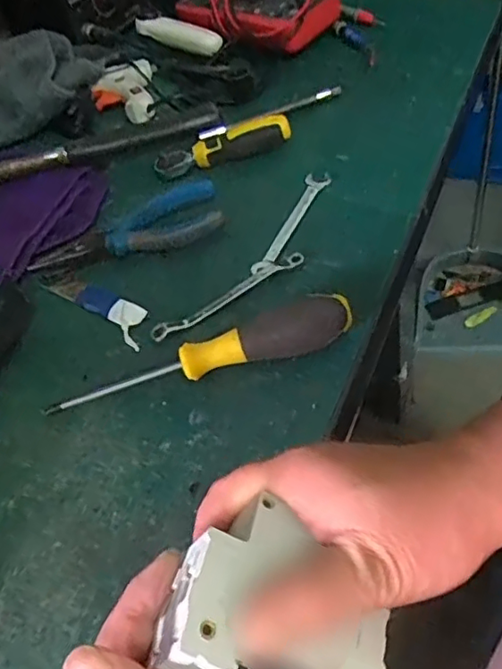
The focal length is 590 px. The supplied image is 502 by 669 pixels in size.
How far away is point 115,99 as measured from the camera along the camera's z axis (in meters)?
0.611

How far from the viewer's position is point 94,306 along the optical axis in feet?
1.459

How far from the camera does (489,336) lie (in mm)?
1304

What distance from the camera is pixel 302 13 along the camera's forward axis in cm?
58.1

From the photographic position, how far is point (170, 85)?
2.073 ft

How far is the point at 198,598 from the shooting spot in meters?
0.197

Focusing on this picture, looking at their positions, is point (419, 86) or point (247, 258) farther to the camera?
point (419, 86)

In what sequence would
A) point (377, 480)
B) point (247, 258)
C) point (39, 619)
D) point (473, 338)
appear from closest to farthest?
point (377, 480)
point (39, 619)
point (247, 258)
point (473, 338)

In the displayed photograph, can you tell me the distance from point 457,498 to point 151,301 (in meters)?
0.280

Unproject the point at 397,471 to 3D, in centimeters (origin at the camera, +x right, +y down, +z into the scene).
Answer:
(5.5, 5.1, 22.1)

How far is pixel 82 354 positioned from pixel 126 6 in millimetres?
494

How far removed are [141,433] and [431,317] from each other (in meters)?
1.119

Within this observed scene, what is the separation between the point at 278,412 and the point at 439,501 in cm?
15.9

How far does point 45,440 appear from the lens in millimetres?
382

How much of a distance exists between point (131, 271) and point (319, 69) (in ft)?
1.033

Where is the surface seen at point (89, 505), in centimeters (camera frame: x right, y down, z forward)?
(-9.5, 10.1, 35.0)

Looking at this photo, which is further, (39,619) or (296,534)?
(39,619)

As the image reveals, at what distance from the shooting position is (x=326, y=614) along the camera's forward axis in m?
0.198

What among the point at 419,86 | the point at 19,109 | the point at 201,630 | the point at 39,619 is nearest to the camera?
the point at 201,630

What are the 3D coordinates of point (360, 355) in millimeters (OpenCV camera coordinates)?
(72, 14, 383)

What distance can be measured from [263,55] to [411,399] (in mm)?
893

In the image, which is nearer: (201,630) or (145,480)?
(201,630)

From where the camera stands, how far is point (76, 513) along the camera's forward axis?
1.147ft
